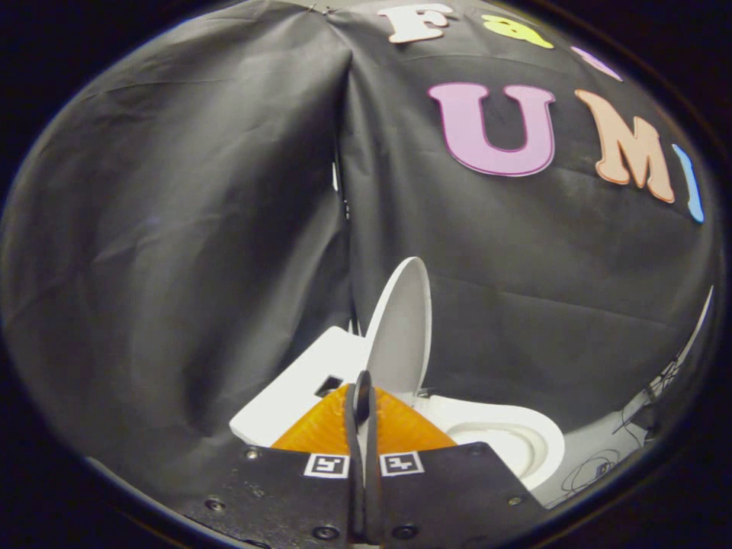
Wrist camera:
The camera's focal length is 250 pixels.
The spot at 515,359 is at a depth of 0.57 m.
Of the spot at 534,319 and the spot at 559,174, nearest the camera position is the spot at 559,174.
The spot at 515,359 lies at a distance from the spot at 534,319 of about 0.15 m.
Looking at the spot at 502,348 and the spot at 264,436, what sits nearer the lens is the spot at 264,436.
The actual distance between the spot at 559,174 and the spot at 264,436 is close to 0.81 m.
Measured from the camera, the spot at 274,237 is 0.46 m away.
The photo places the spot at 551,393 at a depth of 0.52 m.
